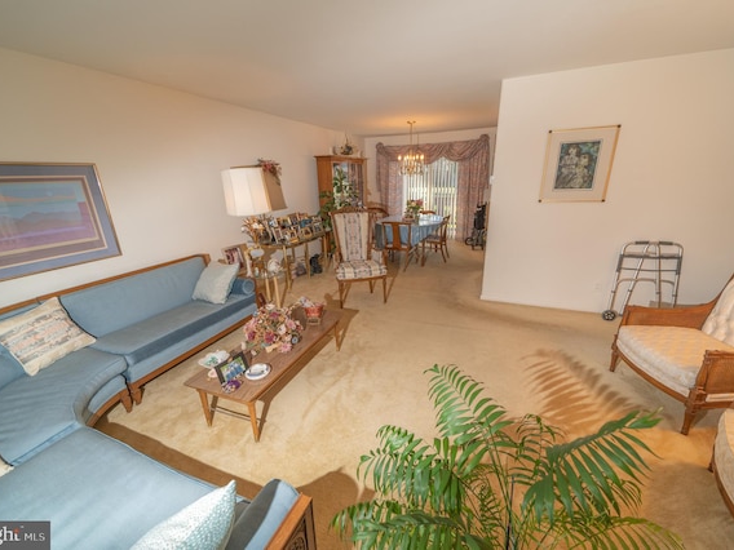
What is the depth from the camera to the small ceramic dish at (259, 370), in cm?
190.1
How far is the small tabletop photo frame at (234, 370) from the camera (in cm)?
186.5
